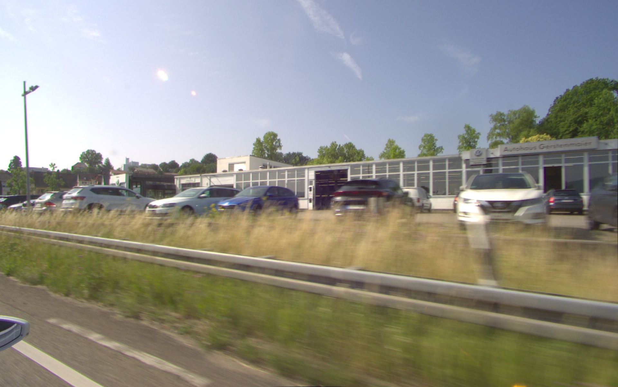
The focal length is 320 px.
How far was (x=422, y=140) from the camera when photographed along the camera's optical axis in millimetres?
75033

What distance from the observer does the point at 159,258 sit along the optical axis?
5007 millimetres

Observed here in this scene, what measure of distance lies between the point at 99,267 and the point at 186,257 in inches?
67.1

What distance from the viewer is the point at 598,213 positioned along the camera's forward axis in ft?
27.2

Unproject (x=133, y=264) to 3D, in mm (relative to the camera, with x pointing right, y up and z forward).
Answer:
(-2743, -975, 4935)

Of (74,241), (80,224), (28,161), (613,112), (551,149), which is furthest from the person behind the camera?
(613,112)

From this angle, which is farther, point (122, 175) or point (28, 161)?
point (122, 175)

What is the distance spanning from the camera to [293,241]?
505 cm

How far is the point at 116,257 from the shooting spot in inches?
226

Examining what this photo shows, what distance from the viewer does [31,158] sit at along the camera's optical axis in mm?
14452

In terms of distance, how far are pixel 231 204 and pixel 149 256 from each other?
703 cm

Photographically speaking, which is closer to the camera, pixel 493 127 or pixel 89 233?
pixel 89 233

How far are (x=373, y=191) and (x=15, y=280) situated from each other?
815 cm

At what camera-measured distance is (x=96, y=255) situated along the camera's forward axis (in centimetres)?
609

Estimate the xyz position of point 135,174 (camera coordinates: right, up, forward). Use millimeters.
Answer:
(-22898, 3139, 41559)

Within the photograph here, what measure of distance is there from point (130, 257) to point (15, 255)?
4119 millimetres

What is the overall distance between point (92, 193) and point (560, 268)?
54.6ft

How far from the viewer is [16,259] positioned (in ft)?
24.1

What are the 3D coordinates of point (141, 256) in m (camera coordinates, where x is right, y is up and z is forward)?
(-2.80, -0.92, 5.26)

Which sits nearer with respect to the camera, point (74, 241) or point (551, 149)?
point (74, 241)

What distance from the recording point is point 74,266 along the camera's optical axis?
5913 mm

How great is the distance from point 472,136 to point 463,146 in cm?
273

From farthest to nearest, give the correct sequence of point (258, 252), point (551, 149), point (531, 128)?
point (531, 128) > point (551, 149) > point (258, 252)
